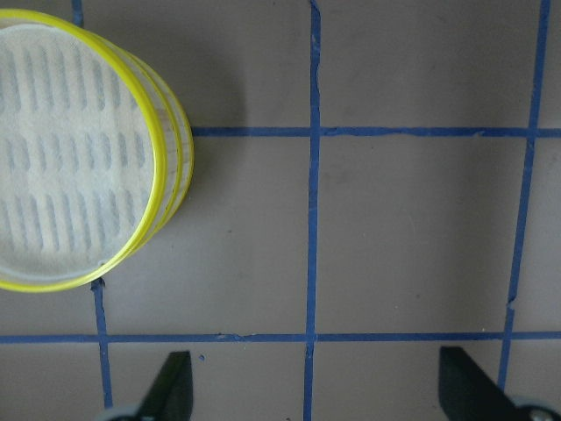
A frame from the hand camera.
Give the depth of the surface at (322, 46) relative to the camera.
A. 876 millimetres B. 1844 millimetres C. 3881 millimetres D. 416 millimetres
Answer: D
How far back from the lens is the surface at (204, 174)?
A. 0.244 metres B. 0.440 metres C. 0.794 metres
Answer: B
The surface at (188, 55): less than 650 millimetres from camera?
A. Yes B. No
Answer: A
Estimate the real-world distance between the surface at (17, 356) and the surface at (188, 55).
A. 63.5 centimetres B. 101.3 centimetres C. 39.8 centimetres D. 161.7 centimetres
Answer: C
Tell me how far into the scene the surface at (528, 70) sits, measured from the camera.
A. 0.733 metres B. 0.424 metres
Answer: B
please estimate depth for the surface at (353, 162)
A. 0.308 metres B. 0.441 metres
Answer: B
